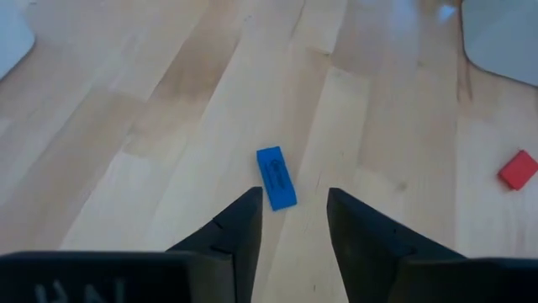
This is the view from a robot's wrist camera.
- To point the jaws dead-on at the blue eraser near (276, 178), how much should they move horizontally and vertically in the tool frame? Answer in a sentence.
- It's 0.7 cm to the left and 3.6 cm down in the gripper's frame.
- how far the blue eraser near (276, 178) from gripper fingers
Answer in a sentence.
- Measured at the fingertips, my distance to the blue eraser near (276, 178) is 10.7 cm.
